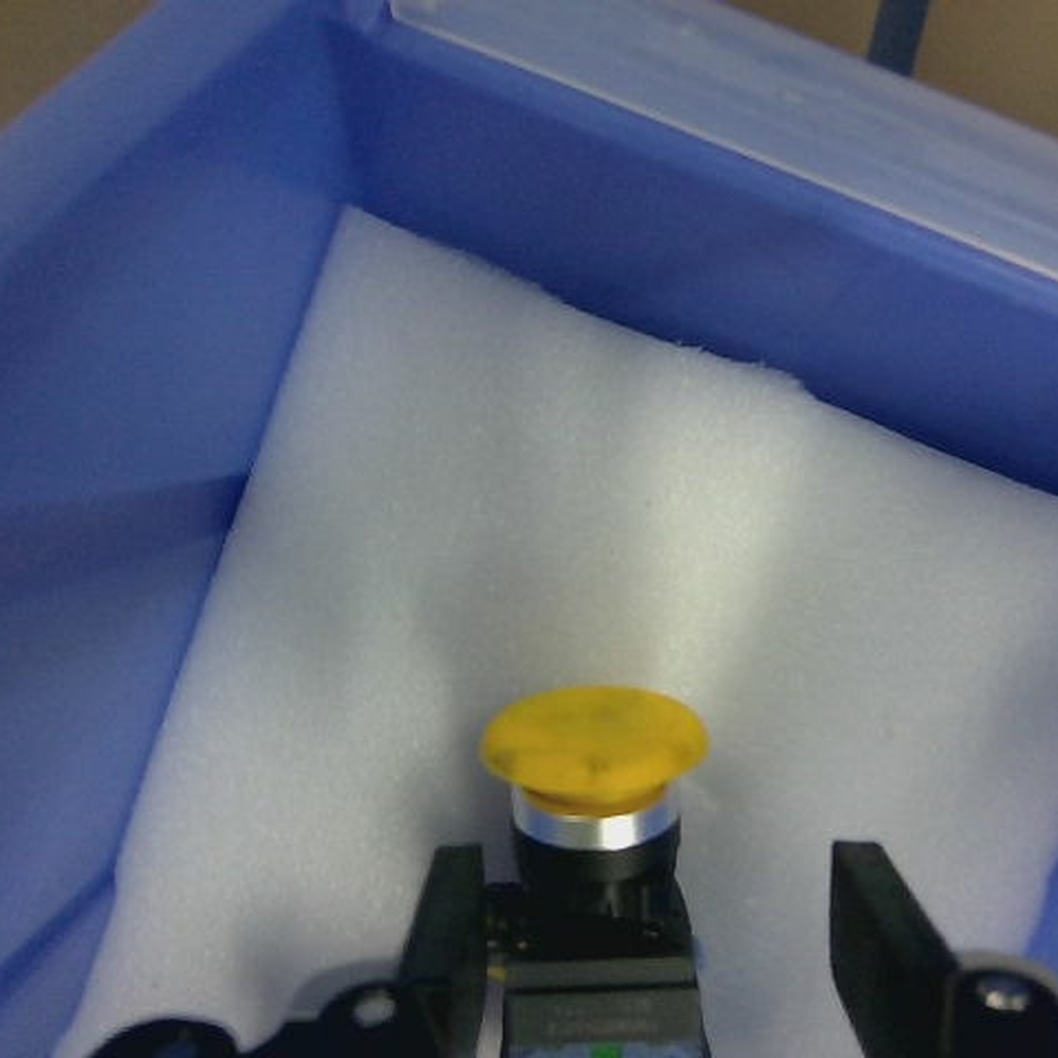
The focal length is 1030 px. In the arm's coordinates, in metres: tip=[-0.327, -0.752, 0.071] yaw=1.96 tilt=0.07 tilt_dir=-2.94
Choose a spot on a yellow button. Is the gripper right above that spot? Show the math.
Yellow button: at (591, 754)
Spot straight below the gripper: (650, 872)
Offset right in the picture ≈ -0.009 m
Offset up in the picture ≈ 0.020 m
Picture right, in the arm's axes = (cos(yaw), sin(yaw)) = (cos(1.96), sin(1.96)) = (-0.379, 0.925)
Picture up, in the arm's axes = (-sin(yaw), cos(yaw)) = (-0.925, -0.379)
Move = offset right * picture right + offset up * picture up = -0.009 * (-0.379, 0.925) + 0.020 * (-0.925, -0.379) = (-0.015, -0.016) m
Target = tip + move = (-0.327, -0.752) + (-0.015, -0.016) = (-0.342, -0.768) m
Length of the move = sqrt((-0.015)^2 + (-0.016)^2) = 0.022 m
Lined up (within 0.02 m)? 0.022 >= 0.02, so no
